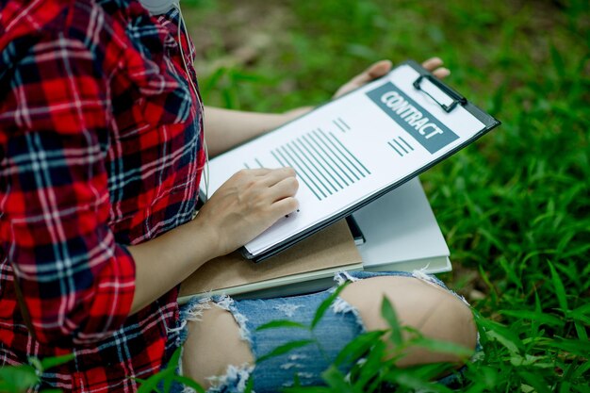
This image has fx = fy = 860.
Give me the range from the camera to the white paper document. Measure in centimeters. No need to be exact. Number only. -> 88
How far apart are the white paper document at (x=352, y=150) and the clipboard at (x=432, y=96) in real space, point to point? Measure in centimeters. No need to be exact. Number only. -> 11
